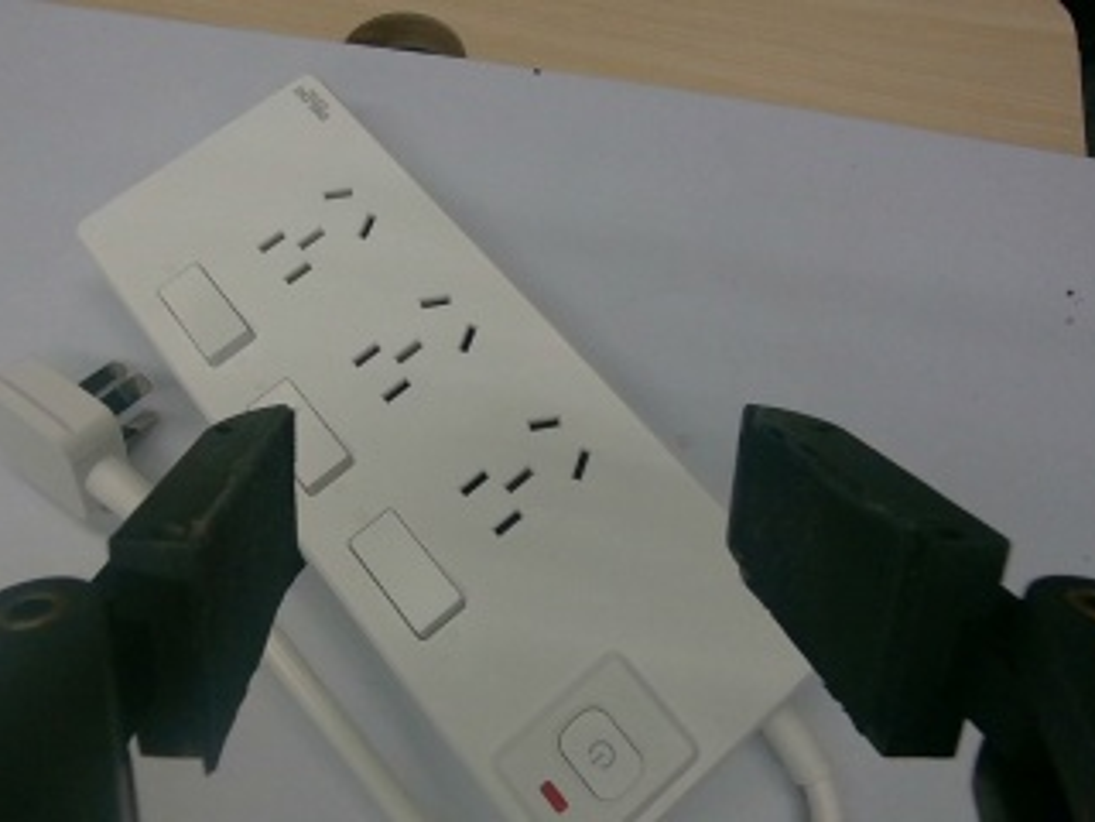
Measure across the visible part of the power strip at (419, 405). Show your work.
Physical size ≈ 20.9 cm
Endpoints: (219, 134), (695, 779)
Apparent size = sqrt((695 - 219)^2 + (779 - 134)^2) = 802 px
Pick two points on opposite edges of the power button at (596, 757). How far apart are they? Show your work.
Physical size ≈ 1.3 cm
Endpoints: (577, 773), (625, 734)
Apparent size = sqrt((625 - 577)^2 + (773 - 734)^2) = 62 px
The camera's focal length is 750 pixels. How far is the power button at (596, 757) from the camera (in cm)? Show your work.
Depth = focal length * physical size / apparent size = 750 * 1.3 / 62 = 15.7 cm
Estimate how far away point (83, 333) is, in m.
0.227
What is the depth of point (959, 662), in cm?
6.9
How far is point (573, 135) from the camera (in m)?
0.241
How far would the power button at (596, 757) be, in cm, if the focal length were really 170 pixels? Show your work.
Depth = focal length * physical size / apparent size = 170 * 1.3 / 62 = 3.6 cm
